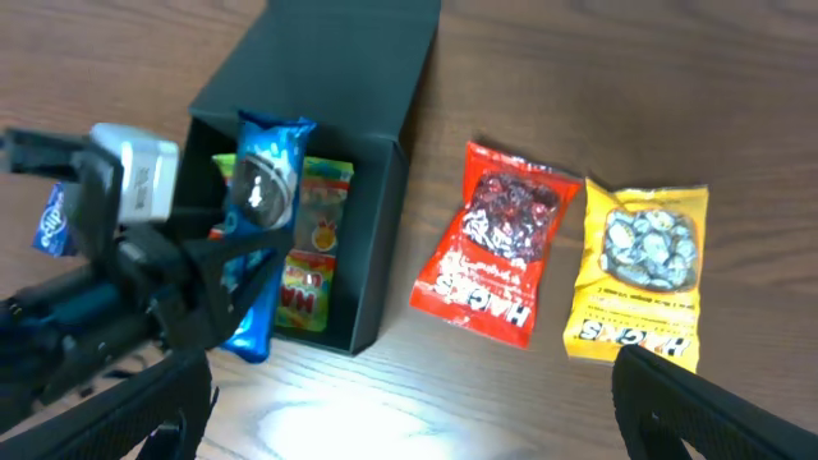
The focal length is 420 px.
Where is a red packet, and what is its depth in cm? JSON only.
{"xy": [478, 280], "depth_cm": 37.7}
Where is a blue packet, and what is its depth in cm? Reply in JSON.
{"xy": [262, 202], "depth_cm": 27.0}
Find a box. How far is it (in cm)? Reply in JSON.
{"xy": [325, 61], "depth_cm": 40.9}
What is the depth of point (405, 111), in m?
0.360
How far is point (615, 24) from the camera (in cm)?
41.3
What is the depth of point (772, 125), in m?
0.377
